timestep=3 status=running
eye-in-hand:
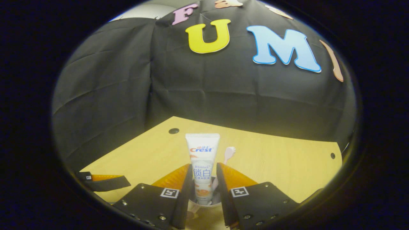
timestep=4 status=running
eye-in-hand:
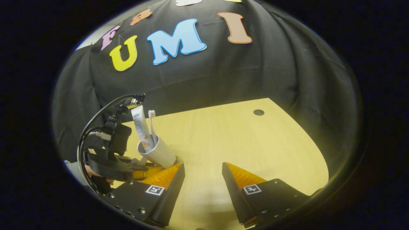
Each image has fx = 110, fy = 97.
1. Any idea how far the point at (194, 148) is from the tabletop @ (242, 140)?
~0.170 meters
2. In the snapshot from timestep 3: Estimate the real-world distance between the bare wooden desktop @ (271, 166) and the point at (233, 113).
~0.367 meters
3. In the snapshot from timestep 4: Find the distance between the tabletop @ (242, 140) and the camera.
~0.321 meters
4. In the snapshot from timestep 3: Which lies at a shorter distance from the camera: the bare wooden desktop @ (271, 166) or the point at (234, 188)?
The point at (234, 188)
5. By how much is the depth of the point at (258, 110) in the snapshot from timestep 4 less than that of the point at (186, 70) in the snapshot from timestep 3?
0.126 meters
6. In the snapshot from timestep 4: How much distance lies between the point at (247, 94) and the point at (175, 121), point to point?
~0.451 meters
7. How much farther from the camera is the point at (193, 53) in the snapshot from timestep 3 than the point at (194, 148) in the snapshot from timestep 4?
0.191 meters
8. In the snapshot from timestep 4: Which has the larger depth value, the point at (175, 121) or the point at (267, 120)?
The point at (175, 121)
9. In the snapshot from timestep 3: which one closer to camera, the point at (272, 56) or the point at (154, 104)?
The point at (272, 56)
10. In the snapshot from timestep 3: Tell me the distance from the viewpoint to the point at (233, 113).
~0.536 meters
